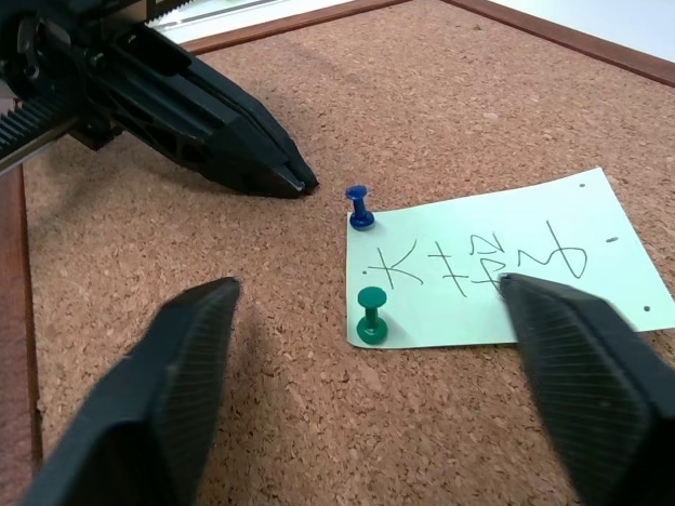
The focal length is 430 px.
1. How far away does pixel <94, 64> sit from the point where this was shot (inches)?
4.9 inches
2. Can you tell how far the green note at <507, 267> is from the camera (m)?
0.120 meters
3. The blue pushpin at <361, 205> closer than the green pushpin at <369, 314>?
nope
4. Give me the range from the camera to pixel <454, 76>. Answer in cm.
20.4 centimeters
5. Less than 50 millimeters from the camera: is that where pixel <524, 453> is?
nope
